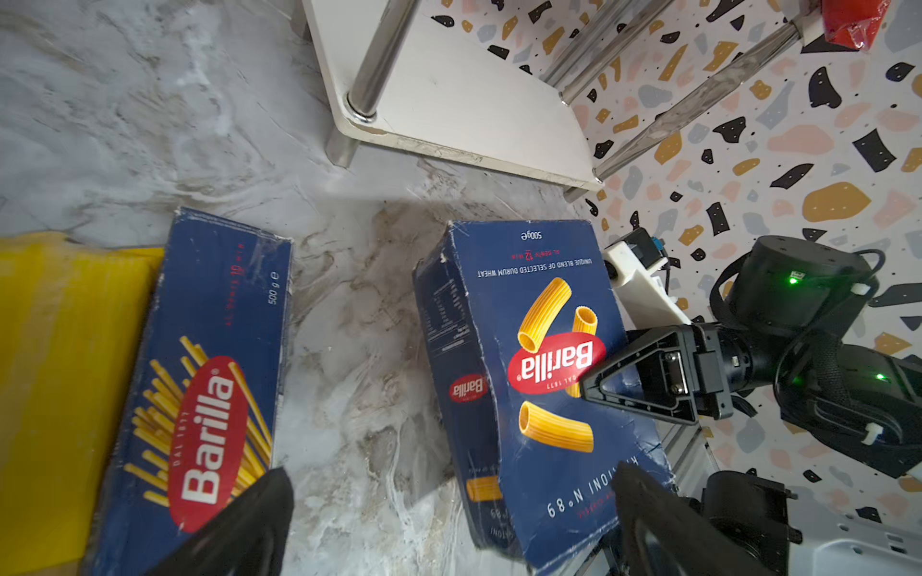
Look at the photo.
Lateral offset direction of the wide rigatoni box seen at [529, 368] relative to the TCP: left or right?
Right
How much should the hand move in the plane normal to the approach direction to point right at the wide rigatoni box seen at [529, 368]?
Right 1.9 in, down 1.9 in
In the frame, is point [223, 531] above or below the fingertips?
Below
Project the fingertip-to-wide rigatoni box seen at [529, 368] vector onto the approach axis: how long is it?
Approx. 4.4 in
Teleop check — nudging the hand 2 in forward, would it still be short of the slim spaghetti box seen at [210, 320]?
Yep
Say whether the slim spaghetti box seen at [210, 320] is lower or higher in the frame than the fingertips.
Higher
